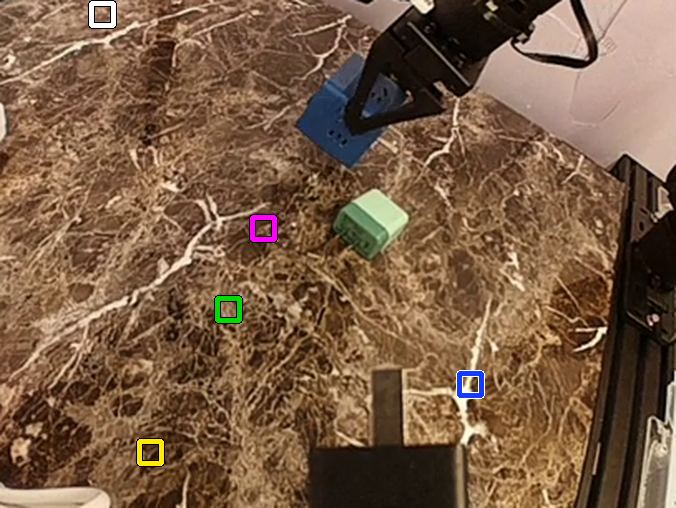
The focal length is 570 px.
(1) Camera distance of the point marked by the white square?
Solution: About 21.0 in.
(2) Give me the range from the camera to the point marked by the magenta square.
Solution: Maybe 16.8 in.
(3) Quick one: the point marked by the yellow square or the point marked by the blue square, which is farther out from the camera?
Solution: The point marked by the blue square is further.
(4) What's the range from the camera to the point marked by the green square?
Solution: It's 14.8 in away.
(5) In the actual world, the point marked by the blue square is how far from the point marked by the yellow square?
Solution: It's about 8.9 in.
